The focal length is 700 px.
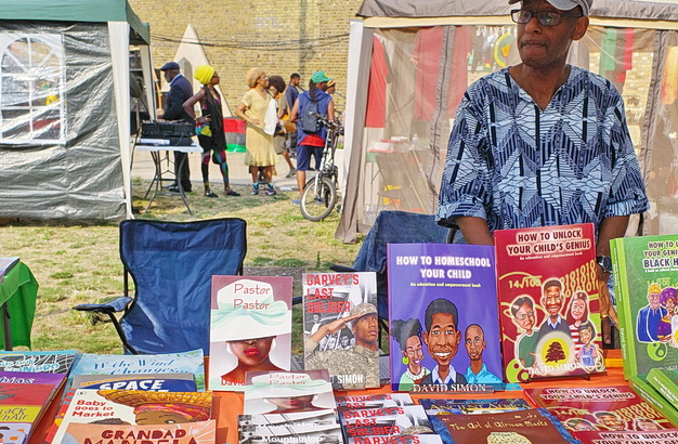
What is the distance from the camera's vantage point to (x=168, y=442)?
1345 millimetres

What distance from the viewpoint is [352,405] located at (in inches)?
60.6

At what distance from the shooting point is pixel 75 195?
7743 mm

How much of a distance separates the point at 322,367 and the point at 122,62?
6.51m

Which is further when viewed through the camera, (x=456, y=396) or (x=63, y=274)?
(x=63, y=274)

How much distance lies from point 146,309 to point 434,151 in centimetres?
360

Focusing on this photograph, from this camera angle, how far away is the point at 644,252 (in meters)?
1.74

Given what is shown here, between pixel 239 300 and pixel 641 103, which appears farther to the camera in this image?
pixel 641 103

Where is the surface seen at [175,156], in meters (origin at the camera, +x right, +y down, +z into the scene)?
(-2.14, -0.86, 9.18)

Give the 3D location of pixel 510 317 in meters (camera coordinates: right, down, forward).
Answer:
(0.43, 0.24, 1.73)

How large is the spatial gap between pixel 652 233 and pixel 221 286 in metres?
5.63

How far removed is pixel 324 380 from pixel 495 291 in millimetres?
488

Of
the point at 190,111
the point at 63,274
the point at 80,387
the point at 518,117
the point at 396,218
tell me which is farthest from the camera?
the point at 190,111

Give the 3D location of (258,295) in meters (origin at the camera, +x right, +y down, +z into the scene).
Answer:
(-0.20, 0.18, 1.76)

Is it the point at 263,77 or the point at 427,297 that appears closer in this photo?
the point at 427,297

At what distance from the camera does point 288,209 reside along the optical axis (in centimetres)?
922

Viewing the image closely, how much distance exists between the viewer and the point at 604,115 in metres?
2.16

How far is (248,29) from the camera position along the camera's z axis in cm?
1996

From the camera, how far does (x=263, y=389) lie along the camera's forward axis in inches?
60.1

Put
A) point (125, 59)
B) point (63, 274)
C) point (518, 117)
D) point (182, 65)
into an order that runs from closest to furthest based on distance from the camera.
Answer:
point (518, 117), point (63, 274), point (125, 59), point (182, 65)

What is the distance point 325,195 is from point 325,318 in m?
6.95

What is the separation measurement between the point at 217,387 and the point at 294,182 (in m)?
10.3

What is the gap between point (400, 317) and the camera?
1703 millimetres
